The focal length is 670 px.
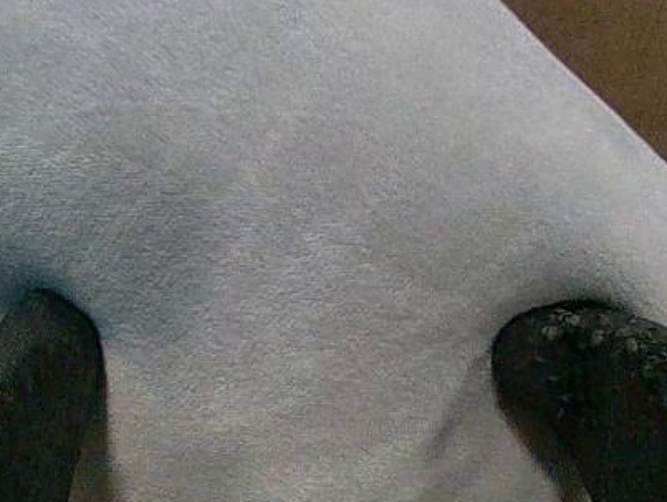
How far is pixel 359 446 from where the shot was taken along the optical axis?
9.9cm

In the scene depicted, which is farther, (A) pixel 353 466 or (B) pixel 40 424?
(A) pixel 353 466

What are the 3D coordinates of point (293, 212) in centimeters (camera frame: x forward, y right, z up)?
(9.1, -0.6, 0.5)

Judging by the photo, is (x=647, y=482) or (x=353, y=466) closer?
(x=647, y=482)

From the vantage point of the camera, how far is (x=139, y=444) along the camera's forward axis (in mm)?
97

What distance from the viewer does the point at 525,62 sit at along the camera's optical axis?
9.6cm

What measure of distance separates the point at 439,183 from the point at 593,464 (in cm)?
4.2

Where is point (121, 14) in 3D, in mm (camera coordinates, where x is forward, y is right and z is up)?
(87, -28, 31)

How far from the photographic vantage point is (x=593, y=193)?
3.73 inches

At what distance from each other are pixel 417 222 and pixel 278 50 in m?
0.030

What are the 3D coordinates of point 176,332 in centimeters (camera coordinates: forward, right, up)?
(9.3, -2.2, -1.2)

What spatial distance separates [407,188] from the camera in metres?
0.092

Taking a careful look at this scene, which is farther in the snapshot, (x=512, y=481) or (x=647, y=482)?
(x=512, y=481)

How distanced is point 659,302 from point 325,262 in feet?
0.151

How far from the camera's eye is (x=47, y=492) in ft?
0.245

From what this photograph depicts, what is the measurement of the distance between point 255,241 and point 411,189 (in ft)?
0.073

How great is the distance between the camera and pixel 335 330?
0.311 ft

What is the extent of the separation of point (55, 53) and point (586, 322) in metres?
0.078

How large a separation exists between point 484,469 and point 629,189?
4.6cm

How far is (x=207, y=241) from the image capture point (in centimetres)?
9.0

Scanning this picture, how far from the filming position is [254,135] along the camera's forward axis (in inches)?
3.49
